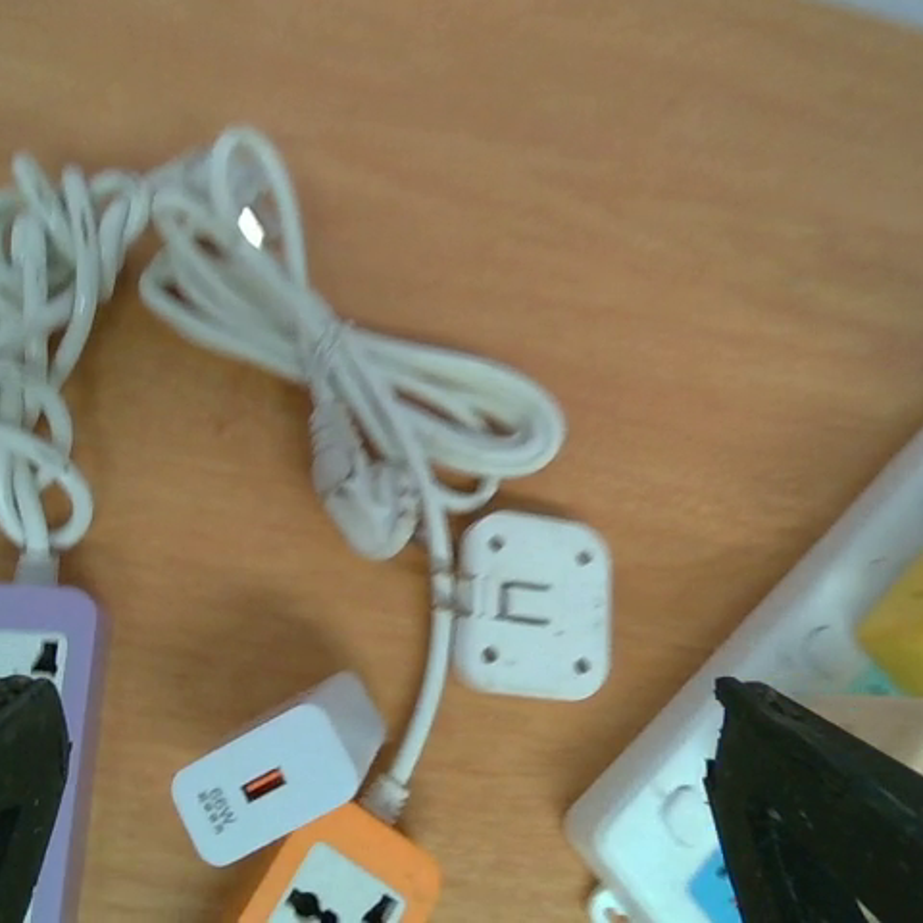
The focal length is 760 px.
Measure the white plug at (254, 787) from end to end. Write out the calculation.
Physical span ≈ 6.9 cm
Edge pixels: (186, 827), (380, 716)
Apparent span = √((380 - 186)² + (827 - 716)²) = 224 px
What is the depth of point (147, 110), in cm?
32.2
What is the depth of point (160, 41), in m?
0.333
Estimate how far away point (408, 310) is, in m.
0.318
